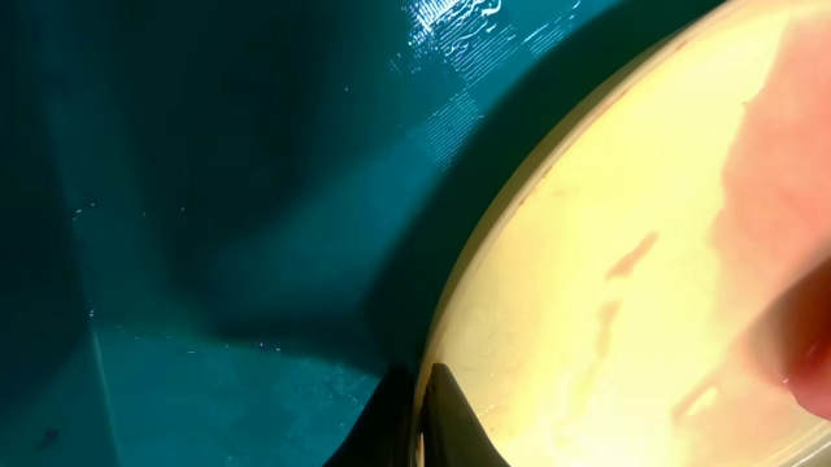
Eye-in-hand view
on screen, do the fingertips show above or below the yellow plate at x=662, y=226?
below
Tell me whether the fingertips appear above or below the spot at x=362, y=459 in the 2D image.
above
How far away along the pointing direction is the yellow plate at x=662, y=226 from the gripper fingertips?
0.019 m
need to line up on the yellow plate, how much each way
right 0.059 m, then up 0.030 m
